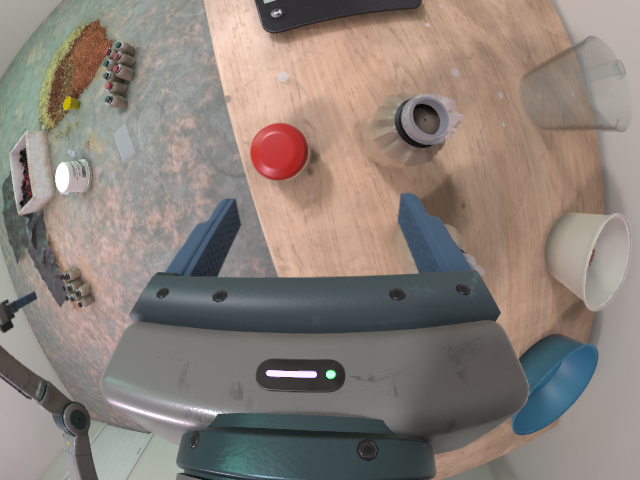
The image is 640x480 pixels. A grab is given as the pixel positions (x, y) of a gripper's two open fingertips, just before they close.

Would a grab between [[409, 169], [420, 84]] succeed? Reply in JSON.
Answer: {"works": true}

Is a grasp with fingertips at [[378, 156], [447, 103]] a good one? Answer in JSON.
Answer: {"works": true}

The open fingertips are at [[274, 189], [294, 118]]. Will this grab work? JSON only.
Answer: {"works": true}

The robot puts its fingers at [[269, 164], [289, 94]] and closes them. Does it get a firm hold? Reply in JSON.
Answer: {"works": false, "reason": "finger_hits_object"}

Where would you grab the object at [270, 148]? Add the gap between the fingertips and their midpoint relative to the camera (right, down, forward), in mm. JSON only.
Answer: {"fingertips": [[265, 186], [299, 120]], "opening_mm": 83, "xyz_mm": [-42, -96, 285]}

